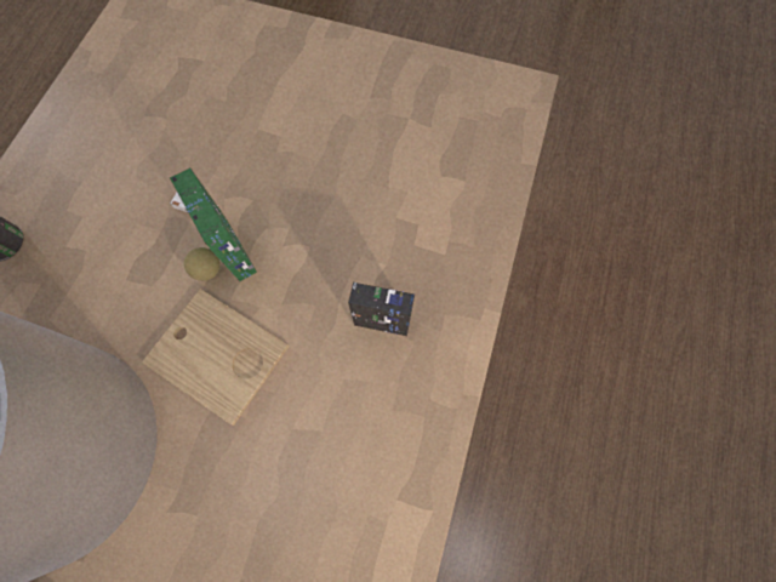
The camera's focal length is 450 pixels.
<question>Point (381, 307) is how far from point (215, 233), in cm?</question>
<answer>17.9</answer>
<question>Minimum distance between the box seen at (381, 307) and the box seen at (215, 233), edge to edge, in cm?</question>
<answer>13.3</answer>
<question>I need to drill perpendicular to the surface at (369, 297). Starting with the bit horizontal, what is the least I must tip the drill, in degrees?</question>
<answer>90</answer>
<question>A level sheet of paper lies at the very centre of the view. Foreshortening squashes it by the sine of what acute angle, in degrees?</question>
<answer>71</answer>
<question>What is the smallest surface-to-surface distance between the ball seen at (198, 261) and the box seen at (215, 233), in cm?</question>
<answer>0.6</answer>
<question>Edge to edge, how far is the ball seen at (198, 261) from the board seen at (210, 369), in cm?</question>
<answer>0.9</answer>
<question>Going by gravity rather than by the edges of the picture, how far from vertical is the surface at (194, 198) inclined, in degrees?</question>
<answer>90</answer>
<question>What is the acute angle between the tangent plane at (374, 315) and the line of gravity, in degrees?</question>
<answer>0</answer>
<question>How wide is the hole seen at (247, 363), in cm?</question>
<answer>3.5</answer>
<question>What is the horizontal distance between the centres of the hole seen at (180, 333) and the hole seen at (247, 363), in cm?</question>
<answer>8.8</answer>
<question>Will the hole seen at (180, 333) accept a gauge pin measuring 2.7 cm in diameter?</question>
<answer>no</answer>
